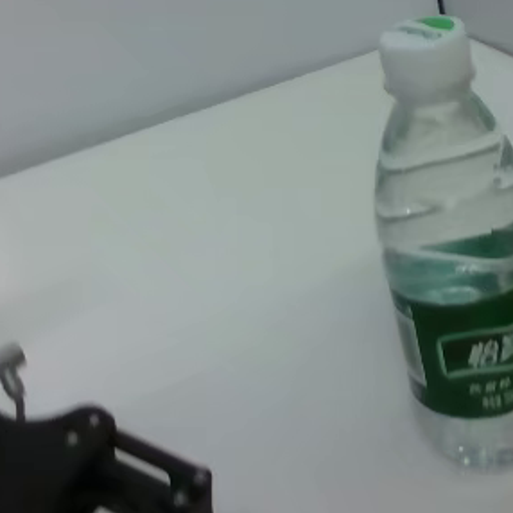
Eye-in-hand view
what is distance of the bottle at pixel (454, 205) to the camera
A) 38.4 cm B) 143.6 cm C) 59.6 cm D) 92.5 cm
A
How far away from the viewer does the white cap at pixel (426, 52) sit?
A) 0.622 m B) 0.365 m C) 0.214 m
B
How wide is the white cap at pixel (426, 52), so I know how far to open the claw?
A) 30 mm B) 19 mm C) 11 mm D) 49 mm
A
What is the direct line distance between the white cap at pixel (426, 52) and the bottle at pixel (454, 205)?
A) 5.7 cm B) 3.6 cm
A
